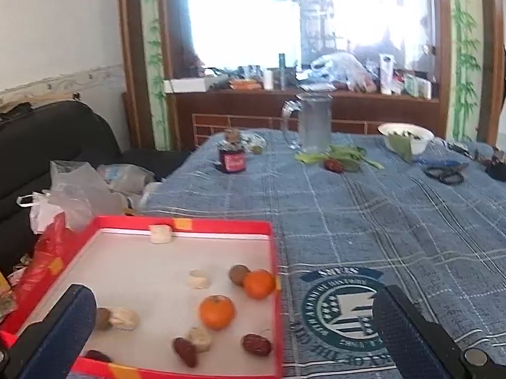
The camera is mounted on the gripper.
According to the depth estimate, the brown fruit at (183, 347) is 25.8 centimetres from the camera.
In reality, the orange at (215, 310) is 3.3 centimetres wide.
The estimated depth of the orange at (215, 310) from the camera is 28.9 centimetres.
